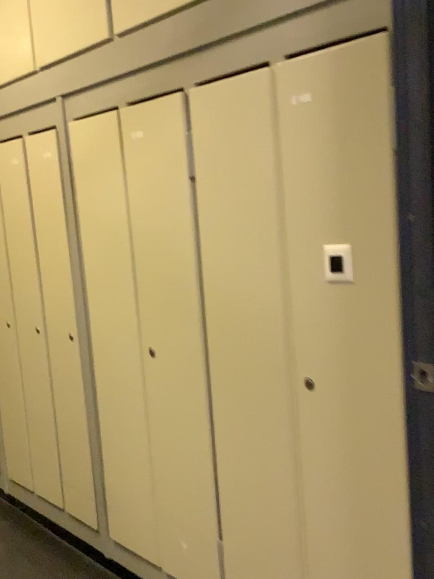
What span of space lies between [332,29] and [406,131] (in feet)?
1.48

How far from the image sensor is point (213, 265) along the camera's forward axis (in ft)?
7.05

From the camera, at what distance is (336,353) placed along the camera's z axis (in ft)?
5.92

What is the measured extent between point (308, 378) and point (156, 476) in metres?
0.90

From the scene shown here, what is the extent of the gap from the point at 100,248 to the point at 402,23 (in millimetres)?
1553

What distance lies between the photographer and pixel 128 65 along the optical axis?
2.40 m

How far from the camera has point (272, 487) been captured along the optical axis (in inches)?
81.2

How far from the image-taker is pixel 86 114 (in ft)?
8.70

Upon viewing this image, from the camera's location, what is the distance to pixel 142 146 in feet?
7.78

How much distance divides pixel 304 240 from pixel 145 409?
39.7 inches

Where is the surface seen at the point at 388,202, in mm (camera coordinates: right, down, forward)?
(373, -189, 1617)

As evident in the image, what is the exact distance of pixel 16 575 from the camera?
3.03 meters

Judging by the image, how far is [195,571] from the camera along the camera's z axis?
8.01 feet

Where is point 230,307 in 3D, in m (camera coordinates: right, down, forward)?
(0.04, 0.05, 2.11)

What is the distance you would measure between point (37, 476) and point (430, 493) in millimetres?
2400

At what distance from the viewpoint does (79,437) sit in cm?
300

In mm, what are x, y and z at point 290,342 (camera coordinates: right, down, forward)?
(191, 139, 1932)

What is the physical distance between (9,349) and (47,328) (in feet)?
1.60
